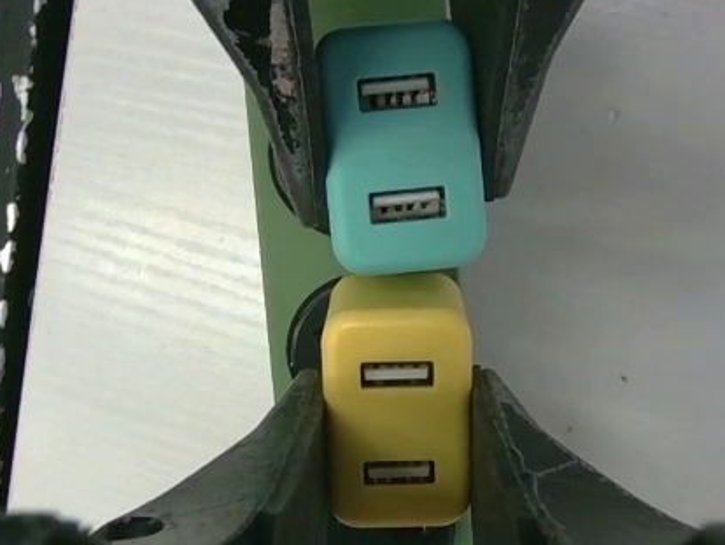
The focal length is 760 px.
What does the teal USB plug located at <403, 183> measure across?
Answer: about 1 inch
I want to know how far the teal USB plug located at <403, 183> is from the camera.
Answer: about 5 inches
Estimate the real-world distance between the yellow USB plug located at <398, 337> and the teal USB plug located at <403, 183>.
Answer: about 1 inch
